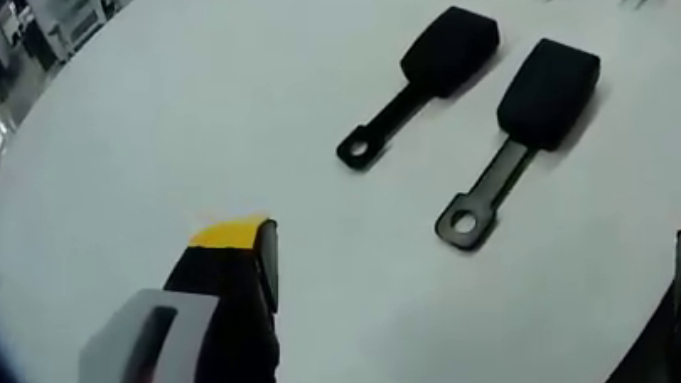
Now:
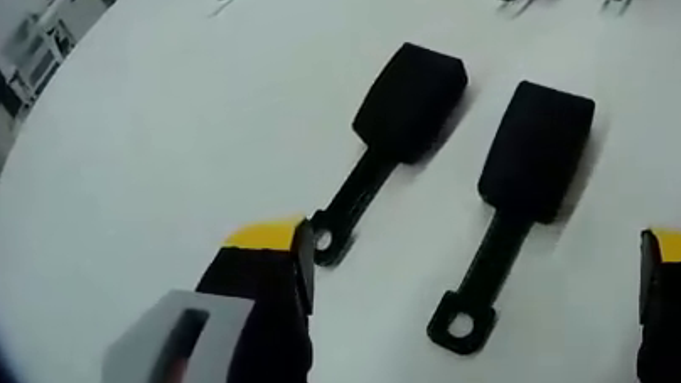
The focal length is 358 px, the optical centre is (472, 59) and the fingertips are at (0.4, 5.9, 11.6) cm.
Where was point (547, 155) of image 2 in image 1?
[556, 91]
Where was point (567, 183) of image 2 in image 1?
[572, 121]
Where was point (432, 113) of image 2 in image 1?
[467, 62]
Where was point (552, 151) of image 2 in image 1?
[561, 94]
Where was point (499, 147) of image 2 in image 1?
[517, 86]
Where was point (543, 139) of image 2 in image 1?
[555, 84]
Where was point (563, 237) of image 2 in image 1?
[565, 163]
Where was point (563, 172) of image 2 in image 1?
[570, 112]
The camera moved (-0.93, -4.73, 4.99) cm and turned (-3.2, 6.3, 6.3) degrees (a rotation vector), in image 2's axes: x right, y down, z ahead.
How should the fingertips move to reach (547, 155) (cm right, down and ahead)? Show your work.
In image 1: (556, 91)
Lens distortion: small
With the camera's turn undone = (556, 91) rotated by (3.2, -6.3, -6.3) degrees = (517, 63)
Parallax in y = 63 − 155 = -92 px
Pixels from centre = 63 − 59 = 4 px
Depth = (focal length × move down − pixels from centre × move ahead) / parallax = (358 × (-4.73) − 4 × 4.99) / (-92) = (-1693.34 − 19.96) / (-92) = -1713.3 / (-92) = 18.6 cm
Right of the camera ≈ 4.0 cm
Down from the camera ≈ 5.2 cm
From the fingertips = (right, down, depth) − fingertips = (4.0, 5.2, 18.6) − (0.4, 5.9, 11.6) = (3.6, -0.7, 7.0) cm
If I closed now, would that point be between the fingertips? no
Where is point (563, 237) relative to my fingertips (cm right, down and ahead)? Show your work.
In image 1: (565, 163)
Lens distortion: too large to triangulate
Depth by eye ≈ 17.4 cm
Right of the camera ≈ 5.0 cm
Down from the camera ≈ 9.7 cm
From the fingertips = (right, down, depth) − fingertips = (5.0, 9.7, 17.4) − (0.4, 5.9, 11.6) = (4.6, 3.8, 5.8) cm
If I closed now, would that point be between the fingertips? no
